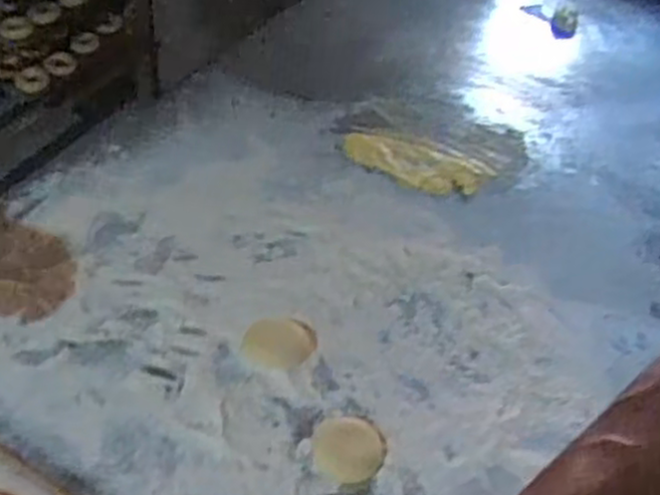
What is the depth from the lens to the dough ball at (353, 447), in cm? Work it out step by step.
Edges: (310, 451), (386, 451)
True size across the view: about 5.8 cm
Size in pixels = 386 - 310 = 76 px
Focal length: about 760 px
Depth = focal length * true size / size in pixels = 760 * 5.8 / 76 = 58.0 cm
